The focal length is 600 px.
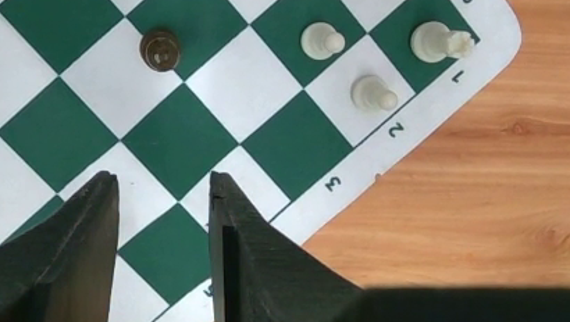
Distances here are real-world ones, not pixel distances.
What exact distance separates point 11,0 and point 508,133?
23.1 cm

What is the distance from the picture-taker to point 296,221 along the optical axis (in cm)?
28.2

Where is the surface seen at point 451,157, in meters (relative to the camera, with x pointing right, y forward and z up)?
(0.075, 0.295, 0.002)

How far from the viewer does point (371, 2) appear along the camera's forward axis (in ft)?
0.871

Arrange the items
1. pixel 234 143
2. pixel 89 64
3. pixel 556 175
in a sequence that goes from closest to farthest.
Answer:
pixel 89 64 < pixel 234 143 < pixel 556 175

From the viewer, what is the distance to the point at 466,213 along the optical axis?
304mm

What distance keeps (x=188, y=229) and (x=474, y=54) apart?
0.496 feet

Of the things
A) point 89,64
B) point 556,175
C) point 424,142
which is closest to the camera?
point 89,64

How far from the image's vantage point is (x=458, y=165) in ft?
0.974

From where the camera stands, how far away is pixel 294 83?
0.265 meters

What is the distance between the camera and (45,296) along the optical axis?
73 millimetres

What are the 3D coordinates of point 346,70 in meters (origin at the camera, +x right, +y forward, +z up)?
(0.026, 0.270, 0.041)

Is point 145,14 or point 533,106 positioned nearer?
point 145,14

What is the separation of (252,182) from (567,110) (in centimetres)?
15.4

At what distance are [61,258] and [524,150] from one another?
26.1cm

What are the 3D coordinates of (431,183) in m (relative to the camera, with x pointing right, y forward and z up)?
(0.067, 0.296, -0.010)

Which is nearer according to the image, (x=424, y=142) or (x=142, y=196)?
(x=142, y=196)

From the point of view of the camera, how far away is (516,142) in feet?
0.988

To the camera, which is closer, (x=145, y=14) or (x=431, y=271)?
(x=145, y=14)

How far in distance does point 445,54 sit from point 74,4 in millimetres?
160

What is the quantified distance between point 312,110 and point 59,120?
11.0cm

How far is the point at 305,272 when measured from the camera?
0.088m

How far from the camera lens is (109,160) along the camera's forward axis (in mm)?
252
